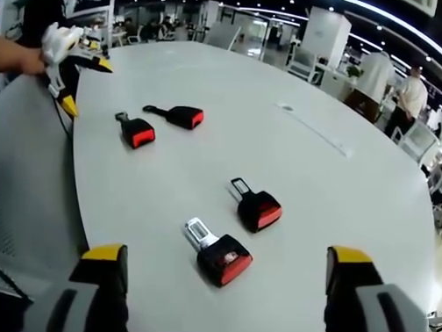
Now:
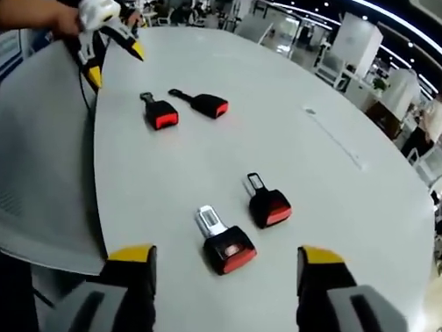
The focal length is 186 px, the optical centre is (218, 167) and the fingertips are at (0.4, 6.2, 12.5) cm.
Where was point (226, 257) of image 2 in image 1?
[221, 268]
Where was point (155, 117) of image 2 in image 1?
[132, 135]
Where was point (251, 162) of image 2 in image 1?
[233, 167]
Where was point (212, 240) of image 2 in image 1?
[205, 252]
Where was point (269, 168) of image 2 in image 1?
[252, 170]
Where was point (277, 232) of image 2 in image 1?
[270, 234]
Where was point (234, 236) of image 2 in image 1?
[227, 245]
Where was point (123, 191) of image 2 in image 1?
[108, 215]
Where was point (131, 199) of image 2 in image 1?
[117, 222]
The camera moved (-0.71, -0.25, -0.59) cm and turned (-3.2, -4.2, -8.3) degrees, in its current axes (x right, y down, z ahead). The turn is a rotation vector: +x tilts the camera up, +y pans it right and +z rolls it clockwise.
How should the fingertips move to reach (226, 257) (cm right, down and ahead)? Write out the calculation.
Match in image 1: (221, 268)
Lens distortion: too large to triangulate
Estimated depth: about 18.0 cm
Right of the camera: about 0.9 cm
Down from the camera: about 9.5 cm
From the fingertips = (right, down, depth) - fingertips = (0.9, 9.5, 18.0) - (0.4, 6.2, 12.5) = (0.5, 3.3, 5.5) cm
Between the fingers? no
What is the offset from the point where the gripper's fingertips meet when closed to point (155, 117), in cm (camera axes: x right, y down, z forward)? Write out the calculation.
Match in image 1: (132, 135)
Lens distortion: small
With the camera's turn undone = (132, 135) rotated by (3.2, 4.2, 8.3) degrees = (153, 114)
Shift in y = 114 - 117 = -3 px, too small to triangulate
Estimated depth: about 30.9 cm
Right of the camera: about -11.1 cm
Down from the camera: about -8.9 cm
From the fingertips = (right, down, depth) - fingertips = (-11.1, -8.9, 30.9) - (0.4, 6.2, 12.5) = (-11.5, -15.1, 18.4) cm
Between the fingers? no
